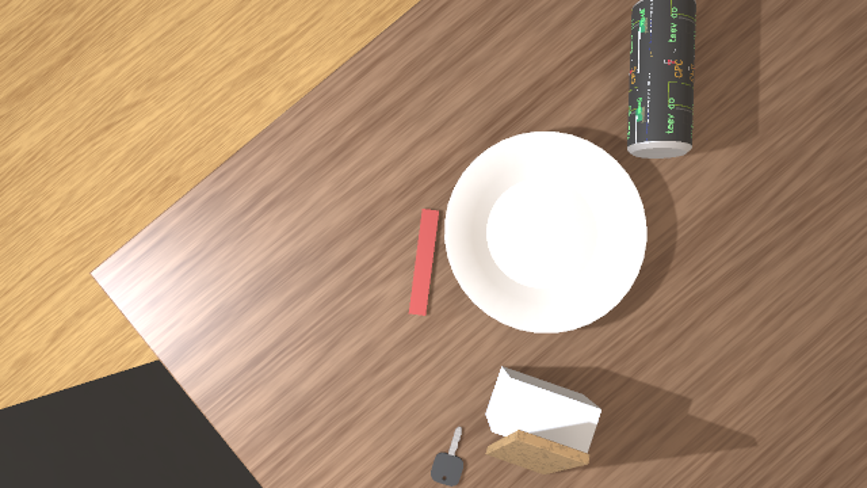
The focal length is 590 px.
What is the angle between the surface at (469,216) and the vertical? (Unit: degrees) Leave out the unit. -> 62
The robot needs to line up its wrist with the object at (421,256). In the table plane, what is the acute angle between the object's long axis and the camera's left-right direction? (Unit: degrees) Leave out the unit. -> 83
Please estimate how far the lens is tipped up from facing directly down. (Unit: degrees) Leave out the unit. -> 3
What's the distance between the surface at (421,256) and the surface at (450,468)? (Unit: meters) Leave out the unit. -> 0.19
